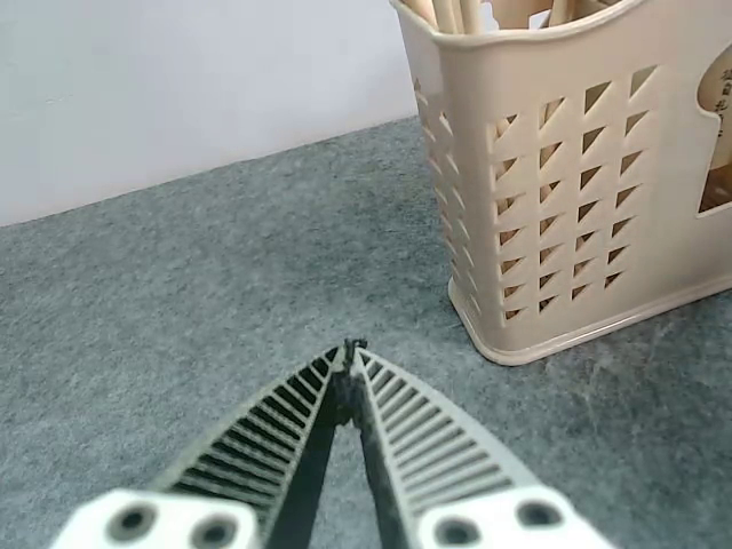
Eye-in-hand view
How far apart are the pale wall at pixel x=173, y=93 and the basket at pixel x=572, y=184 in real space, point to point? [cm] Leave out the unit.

35.8

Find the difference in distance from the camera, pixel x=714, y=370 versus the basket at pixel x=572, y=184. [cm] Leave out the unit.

3.8

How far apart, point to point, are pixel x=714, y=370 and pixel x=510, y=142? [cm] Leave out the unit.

14.5

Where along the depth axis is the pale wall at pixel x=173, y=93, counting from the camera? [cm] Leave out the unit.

43.1

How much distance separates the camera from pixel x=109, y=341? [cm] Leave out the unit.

33.5

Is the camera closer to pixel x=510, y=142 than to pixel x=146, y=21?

yes

